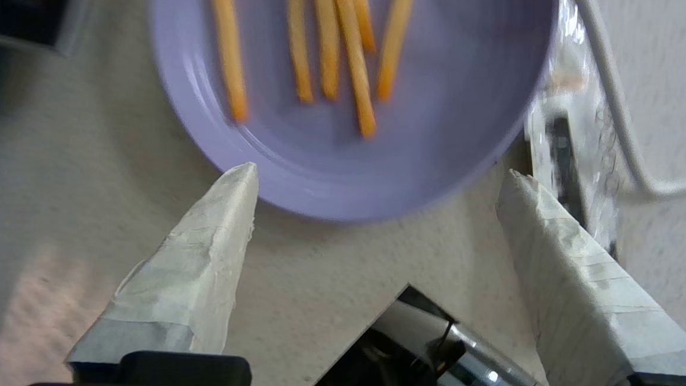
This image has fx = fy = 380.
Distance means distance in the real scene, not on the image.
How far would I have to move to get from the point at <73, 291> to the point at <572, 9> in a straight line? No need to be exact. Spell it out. Fourteen inches
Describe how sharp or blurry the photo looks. somewhat soft and blurry
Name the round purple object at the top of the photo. a plate
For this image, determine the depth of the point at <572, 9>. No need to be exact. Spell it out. Eight inches
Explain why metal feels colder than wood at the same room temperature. Metal conducts heat away from your skin faster than wood does.
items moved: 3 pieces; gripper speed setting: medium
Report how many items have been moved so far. 3 pieces
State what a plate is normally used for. holding or serving food
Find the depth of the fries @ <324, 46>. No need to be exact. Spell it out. Eight inches
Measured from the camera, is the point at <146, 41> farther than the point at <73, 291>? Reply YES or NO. NO
